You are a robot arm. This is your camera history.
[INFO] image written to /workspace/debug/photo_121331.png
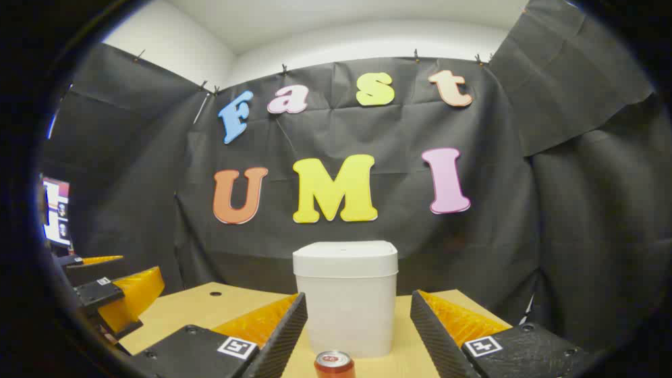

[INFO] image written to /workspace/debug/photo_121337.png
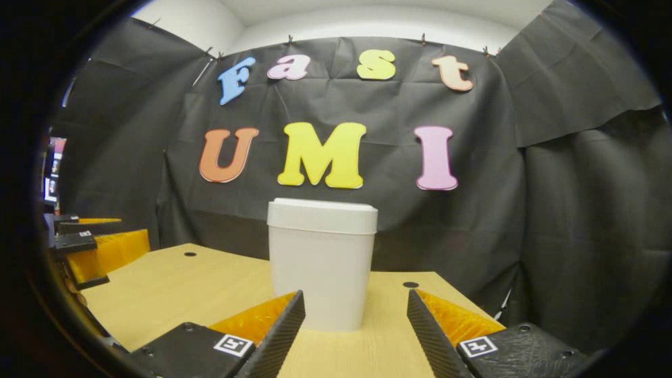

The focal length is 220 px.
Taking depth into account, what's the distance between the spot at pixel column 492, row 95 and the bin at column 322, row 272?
That's roughly 43.5 inches.
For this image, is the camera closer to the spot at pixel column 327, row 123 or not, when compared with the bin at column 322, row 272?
no
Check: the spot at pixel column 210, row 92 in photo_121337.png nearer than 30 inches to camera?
no
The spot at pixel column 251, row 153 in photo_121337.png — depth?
Its depth is about 36.4 inches.
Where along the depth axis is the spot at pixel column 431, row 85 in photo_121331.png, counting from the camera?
Its depth is about 35.0 inches.
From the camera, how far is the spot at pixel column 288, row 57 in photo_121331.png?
51.5 inches.
